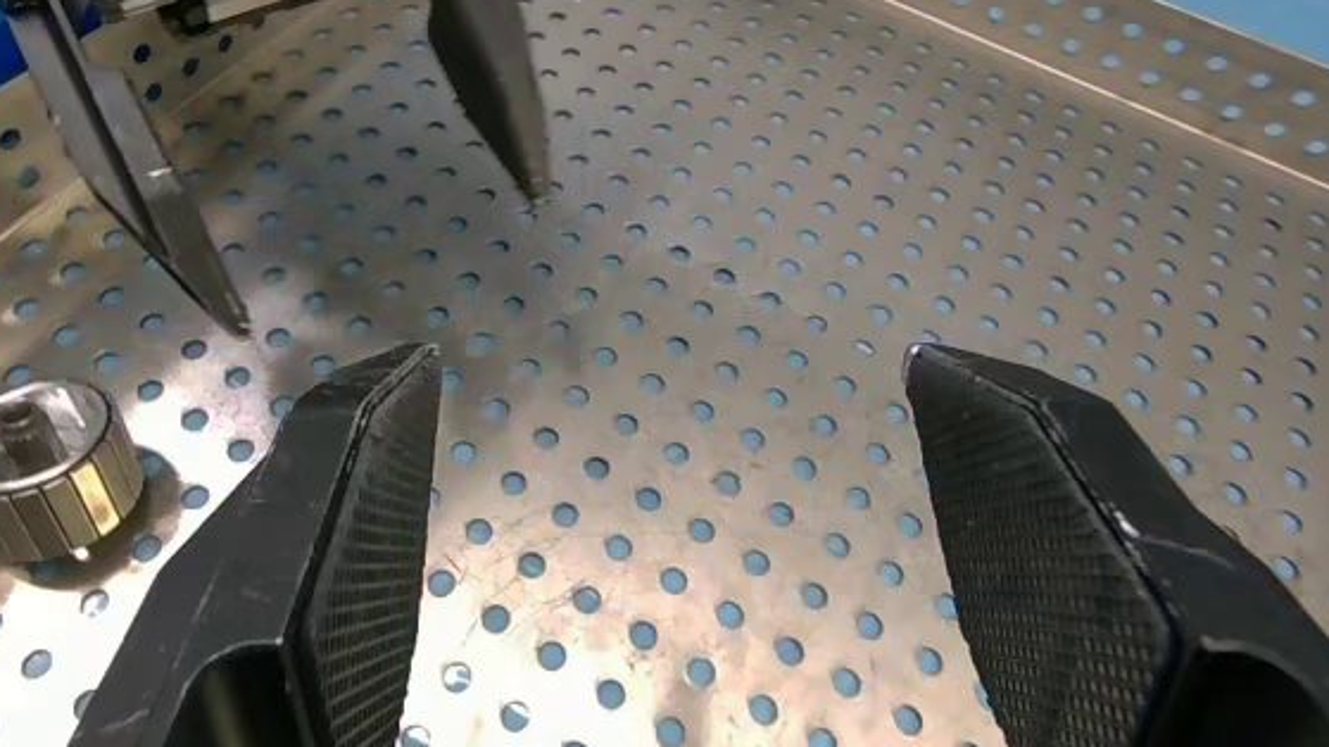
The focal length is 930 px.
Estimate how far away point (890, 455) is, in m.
0.24
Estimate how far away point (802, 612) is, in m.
0.22
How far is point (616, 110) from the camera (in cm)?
31.6
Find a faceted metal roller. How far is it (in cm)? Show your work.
Location: (39, 467)
Edge pixels: (4, 396), (80, 549)
Apparent span = √((80 - 4)² + (549 - 396)²) = 171 px
True span ≈ 3.6 cm
Distance from the camera = focal length × true span / apparent span = 930 × 3.6 / 171 = 19.6 cm
